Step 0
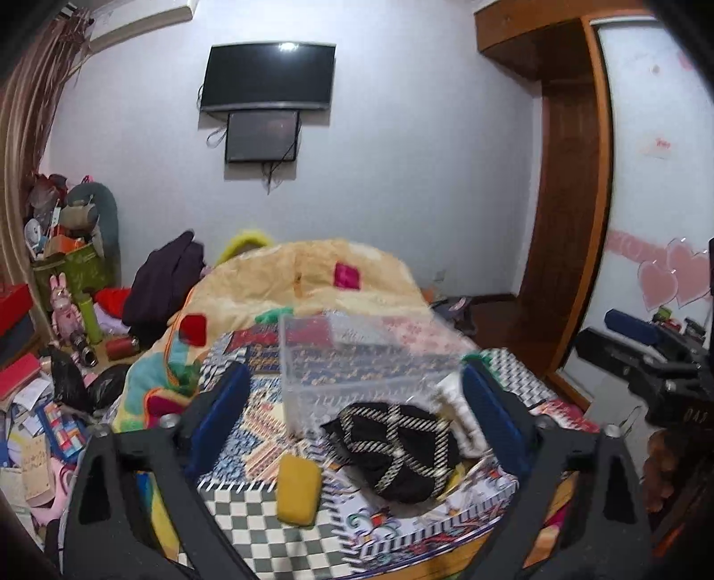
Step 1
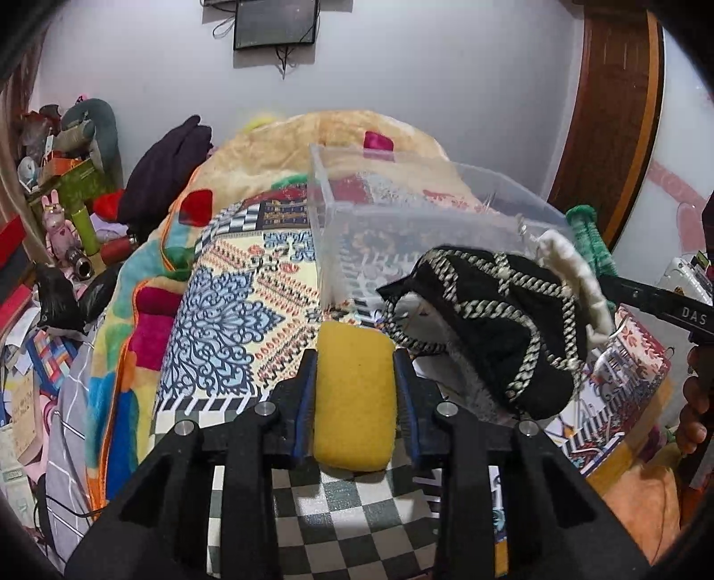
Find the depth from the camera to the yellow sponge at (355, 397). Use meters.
0.1 m
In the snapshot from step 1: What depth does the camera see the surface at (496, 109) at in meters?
1.3 m
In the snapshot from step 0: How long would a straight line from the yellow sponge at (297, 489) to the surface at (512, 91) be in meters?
2.5 m
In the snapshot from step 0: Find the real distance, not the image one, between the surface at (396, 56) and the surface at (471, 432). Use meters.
1.9 m
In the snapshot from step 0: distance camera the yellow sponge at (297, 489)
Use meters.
0.2 m
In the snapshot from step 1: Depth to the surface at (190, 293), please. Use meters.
0.2 m
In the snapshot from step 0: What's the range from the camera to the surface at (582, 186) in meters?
1.4 m
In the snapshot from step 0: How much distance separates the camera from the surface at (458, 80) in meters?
1.4 m
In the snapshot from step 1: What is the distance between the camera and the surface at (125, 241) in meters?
0.5 m
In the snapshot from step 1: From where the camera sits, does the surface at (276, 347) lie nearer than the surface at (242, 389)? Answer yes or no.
no
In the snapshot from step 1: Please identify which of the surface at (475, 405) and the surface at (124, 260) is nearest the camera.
the surface at (475, 405)
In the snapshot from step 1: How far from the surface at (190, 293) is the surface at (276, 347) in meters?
0.1 m
